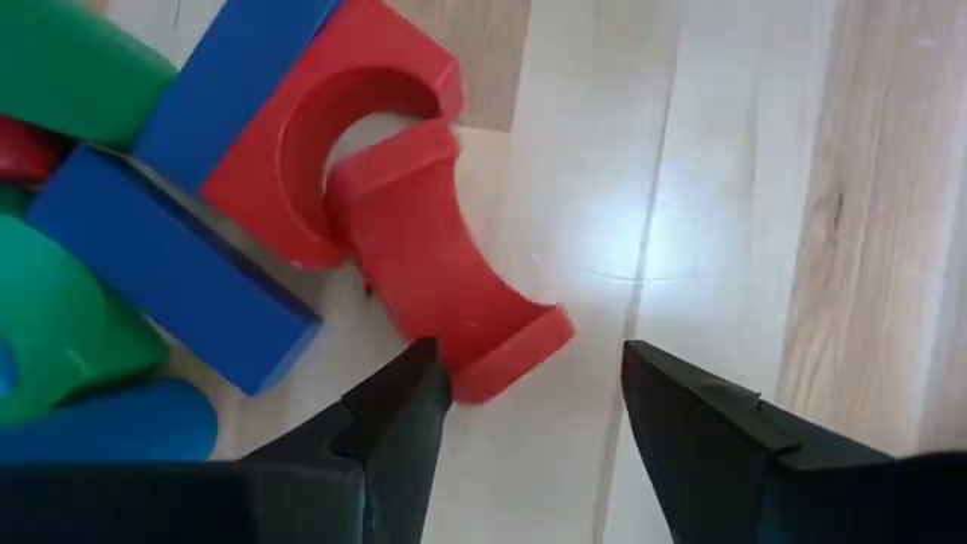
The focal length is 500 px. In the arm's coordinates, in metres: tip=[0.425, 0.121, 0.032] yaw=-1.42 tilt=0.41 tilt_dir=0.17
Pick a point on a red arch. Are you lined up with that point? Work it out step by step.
Red arch: pixel (327, 136)
Spot straight below the gripper: (538, 359)
Offset right in the picture ≈ -0.055 m
Offset up in the picture ≈ 0.057 m
Picture right, in the arm's axes = (cos(yaw), sin(yaw)) = (cos(-1.42), sin(-1.42)) = (0.150, -0.989)
Picture up, in the arm's axes = (-sin(yaw), cos(yaw)) = (0.989, 0.150)
Move = offset right × picture right + offset up × picture up = -0.055 × (0.150, -0.989) + 0.057 × (0.989, 0.150) = (0.048, 0.063) m
New position = tip + move = (0.425, 0.121) + (0.048, 0.063) = (0.473, 0.184) m
Length of the move = √(0.048² + 0.063²) = 0.079 m
Lined up (within 0.02 m)? 0.079 ≥ 0.02, so no
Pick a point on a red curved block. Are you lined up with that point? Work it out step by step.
Red curved block: pixel (446, 280)
Spot straight below the gripper: (538, 359)
Offset right in the picture ≈ -0.020 m
Offset up in the picture ≈ 0.018 m
Picture right, in the arm's axes = (cos(yaw), sin(yaw)) = (cos(-1.42), sin(-1.42)) = (0.150, -0.989)
Picture up, in the arm's axes = (-sin(yaw), cos(yaw)) = (0.989, 0.150)
Move = offset right × picture right + offset up × picture up = -0.020 × (0.150, -0.989) + 0.018 × (0.989, 0.150) = (0.015, 0.022) m
New position = tip + move = (0.425, 0.121) + (0.015, 0.022) = (0.440, 0.143) m
Length of the move = √(0.015² + 0.022²) = 0.027 m
Lined up (within 0.02 m)? 0.027 ≥ 0.02, so no
